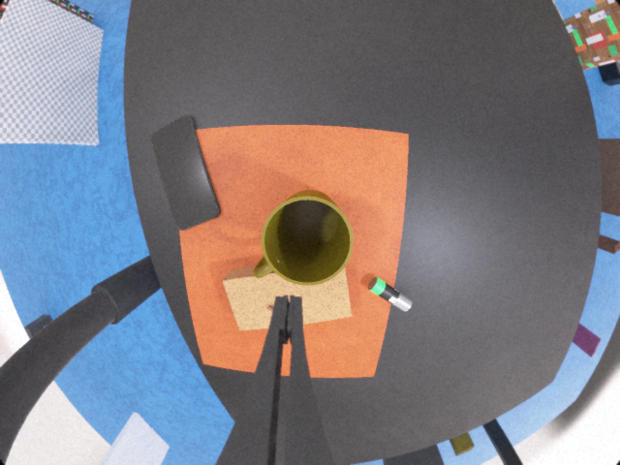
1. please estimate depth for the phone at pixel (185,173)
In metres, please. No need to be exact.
~0.29 m.
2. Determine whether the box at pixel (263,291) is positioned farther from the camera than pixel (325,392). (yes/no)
No.
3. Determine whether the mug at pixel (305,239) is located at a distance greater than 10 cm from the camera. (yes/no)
Yes.
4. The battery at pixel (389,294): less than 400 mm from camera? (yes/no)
Yes.
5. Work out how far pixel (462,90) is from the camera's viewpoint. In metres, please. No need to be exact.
~0.26 m.
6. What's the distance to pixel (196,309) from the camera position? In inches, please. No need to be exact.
~14 in.
